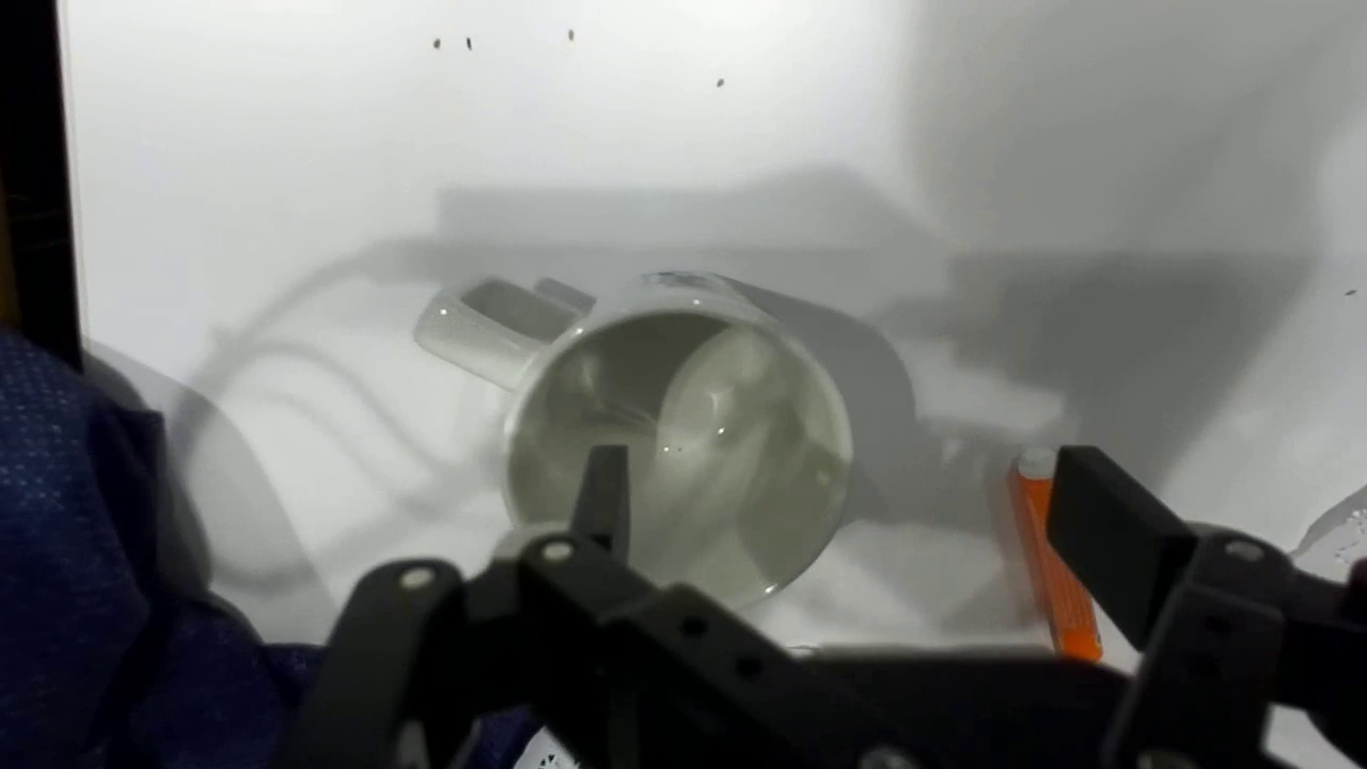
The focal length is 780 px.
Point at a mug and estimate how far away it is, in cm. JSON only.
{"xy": [671, 375], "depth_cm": 29.0}
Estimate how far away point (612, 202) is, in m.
0.271
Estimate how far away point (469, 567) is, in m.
0.317
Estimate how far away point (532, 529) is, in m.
0.222
